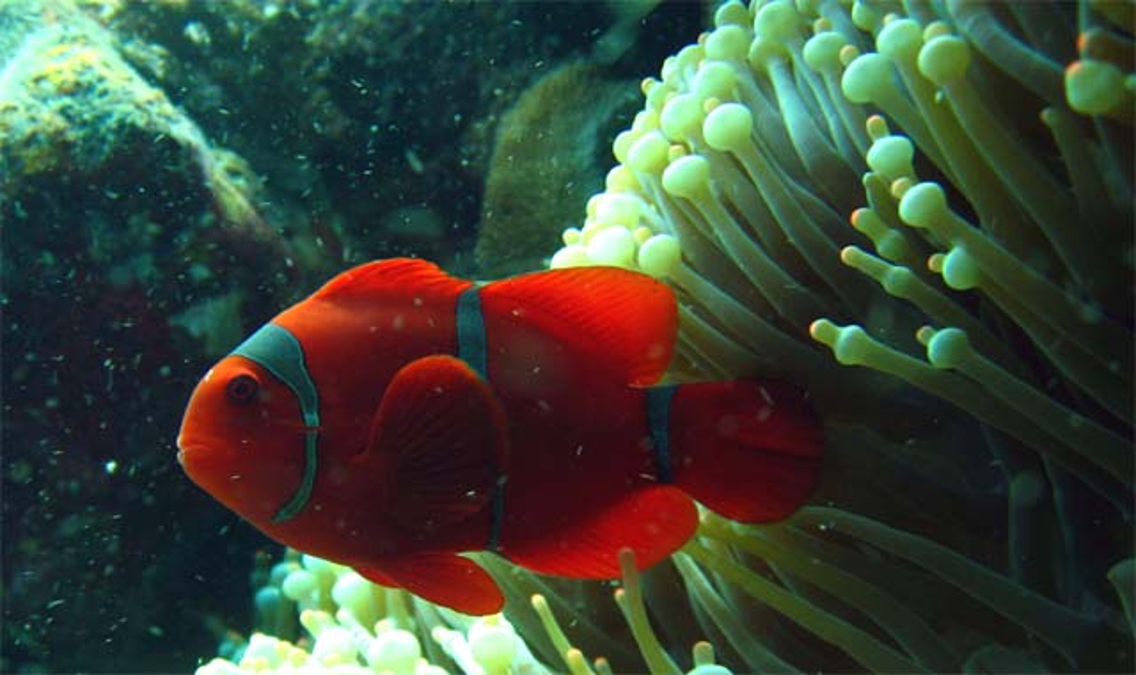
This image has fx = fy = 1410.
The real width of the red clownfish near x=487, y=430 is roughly 6.2 cm.
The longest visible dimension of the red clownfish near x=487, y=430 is 11.8 cm.
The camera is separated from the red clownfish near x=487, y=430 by 25.6 cm.
